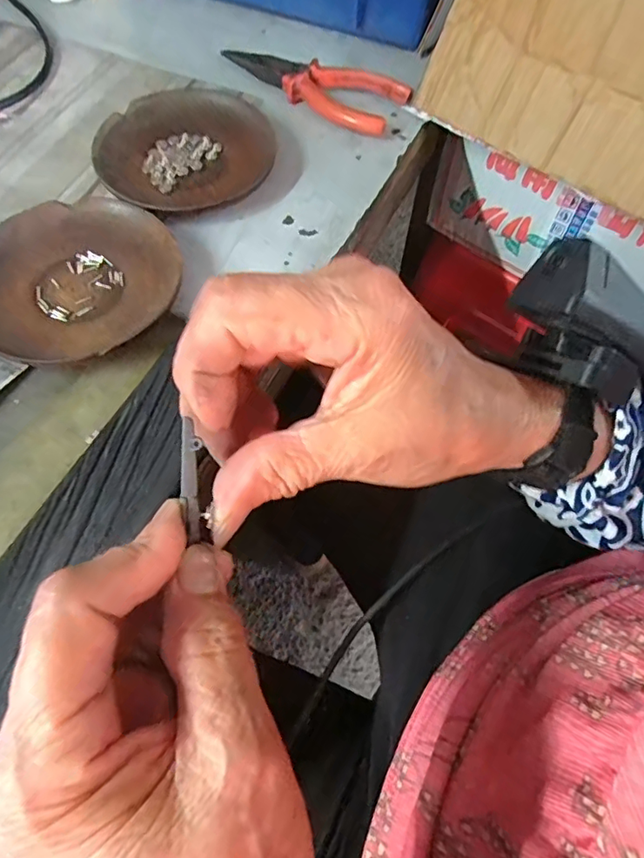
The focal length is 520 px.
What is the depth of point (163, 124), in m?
0.333
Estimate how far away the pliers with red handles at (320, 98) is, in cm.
37.9
